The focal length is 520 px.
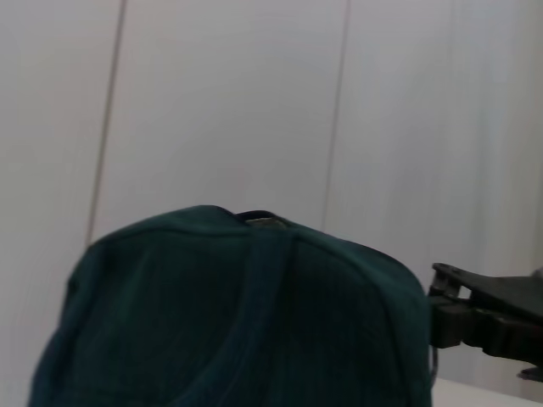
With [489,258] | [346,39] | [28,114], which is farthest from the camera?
[489,258]

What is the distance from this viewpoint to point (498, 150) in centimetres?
134.6

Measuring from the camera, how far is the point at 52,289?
1.561ft

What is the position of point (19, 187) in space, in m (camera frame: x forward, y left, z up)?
(0.450, 0.213, 0.016)

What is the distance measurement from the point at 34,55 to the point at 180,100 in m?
0.16

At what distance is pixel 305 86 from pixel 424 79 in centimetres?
37.6

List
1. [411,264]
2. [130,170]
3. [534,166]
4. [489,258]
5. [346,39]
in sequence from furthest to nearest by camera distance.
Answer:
[534,166] > [489,258] > [411,264] > [346,39] > [130,170]

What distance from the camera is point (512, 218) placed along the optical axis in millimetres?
1468

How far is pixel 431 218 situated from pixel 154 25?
0.73 m

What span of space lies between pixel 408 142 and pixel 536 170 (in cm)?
85.8

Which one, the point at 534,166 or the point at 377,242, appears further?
the point at 534,166

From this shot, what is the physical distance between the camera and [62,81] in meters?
0.47

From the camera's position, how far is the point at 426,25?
99.3 centimetres

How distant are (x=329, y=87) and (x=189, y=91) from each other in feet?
0.89

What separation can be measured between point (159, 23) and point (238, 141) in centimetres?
16.6

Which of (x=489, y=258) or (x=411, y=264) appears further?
(x=489, y=258)

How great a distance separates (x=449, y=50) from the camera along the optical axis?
1.08 m

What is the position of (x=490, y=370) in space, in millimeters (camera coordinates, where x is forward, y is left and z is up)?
(1414, -609, -445)

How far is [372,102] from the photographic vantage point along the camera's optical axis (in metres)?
0.87

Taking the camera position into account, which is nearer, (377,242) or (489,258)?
(377,242)

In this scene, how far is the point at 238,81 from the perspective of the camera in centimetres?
63.5

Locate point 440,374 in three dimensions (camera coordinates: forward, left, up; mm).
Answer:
(1153, -386, -373)

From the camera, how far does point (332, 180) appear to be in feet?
2.61
